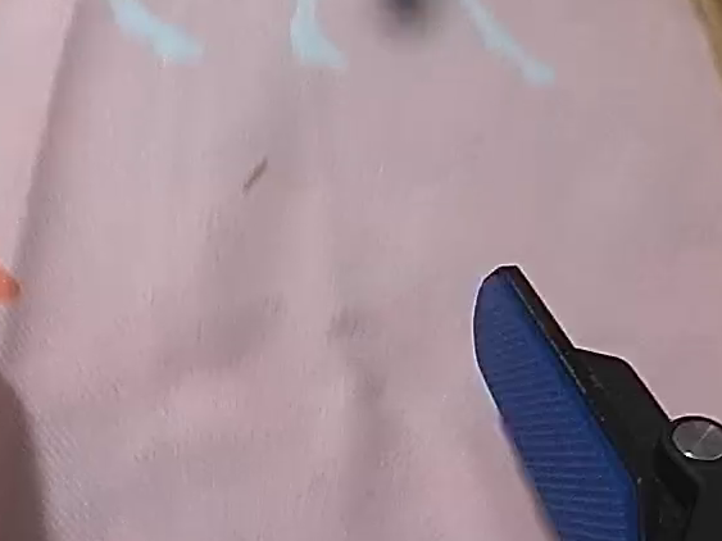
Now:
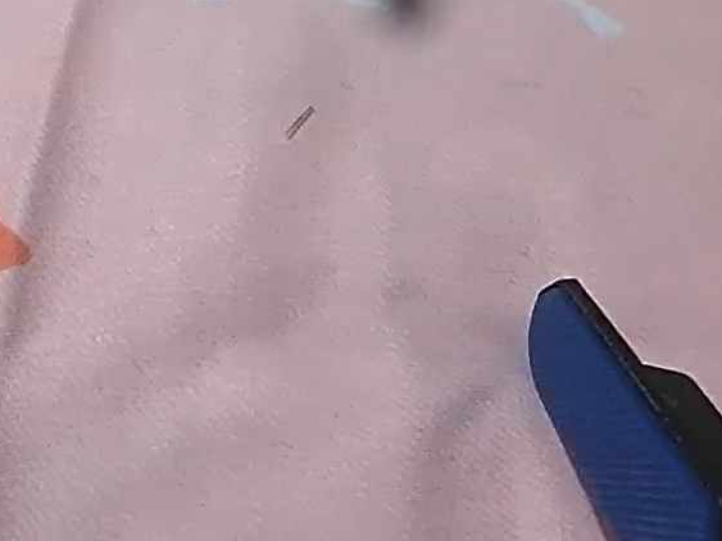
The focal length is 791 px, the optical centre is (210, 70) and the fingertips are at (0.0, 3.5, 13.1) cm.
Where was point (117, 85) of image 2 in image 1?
[95, 141]
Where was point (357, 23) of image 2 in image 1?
[311, 81]
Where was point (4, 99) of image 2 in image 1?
out of view
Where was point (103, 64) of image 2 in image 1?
[82, 122]
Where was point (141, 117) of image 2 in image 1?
[117, 171]
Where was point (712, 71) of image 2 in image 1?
[643, 115]
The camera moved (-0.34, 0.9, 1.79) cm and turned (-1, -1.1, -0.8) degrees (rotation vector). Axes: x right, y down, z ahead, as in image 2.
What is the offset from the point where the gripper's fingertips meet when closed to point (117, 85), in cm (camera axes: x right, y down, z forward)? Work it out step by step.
Match in image 1: (95, 141)
Lens distortion: small
Corrected for the turn = (95, 141) rotated by (1, 1.1, 0.8) degrees = (110, 125)
Shift in y = 125 - 85 = 40 px
Pixels from centre = 125 - 70 = 55 px
Depth = (focal length * move down - pixels from centre * move ahead) / shift = (791 * 0.9 - 55 * 1.79) / 40 = (711.9 - 98.45) / 40 = 613.45 / 40 = 15.3 cm
Right of the camera = (x - centre x) * depth / focal length = (117 - 210) * 15.3 / 791 = -1.8 cm
Down from the camera = (y - centre y) * depth / focal length = (85 - 70) * 15.3 / 791 = 0.3 cm
From the fingertips = (right, down, depth) - fingertips = (-1.8, 0.3, 15.3) - (0.0, 3.5, 13.1) = (-1.8, -3.2, 2.2) cm
Between the fingers? no
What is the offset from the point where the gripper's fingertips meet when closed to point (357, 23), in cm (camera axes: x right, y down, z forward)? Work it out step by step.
Match in image 1: (311, 81)
Lens distortion: small
Corrected for the turn = (311, 81) rotated by (1, 1.1, 0.8) degrees = (326, 69)
Shift in y = 69 - 23 = 46 px
Pixels from centre = 69 - 70 = -1 px
Depth = (focal length * move down - pixels from centre * move ahead) / shift = (791 * 0.9 - (-1) * 1.79) / 46 = (711.9 - (-1.79)) / 46 = 713.69 / 46 = 15.5 cm
Right of the camera = (x - centre x) * depth / focal length = (357 - 210) * 15.5 / 791 = 2.9 cm
Down from the camera = (y - centre y) * depth / focal length = (23 - 70) * 15.5 / 791 = -0.9 cm
From the fingertips = (right, down, depth) - fingertips = (2.9, -0.9, 15.5) - (0.0, 3.5, 13.1) = (2.9, -4.4, 2.4) cm
Between the fingers? no
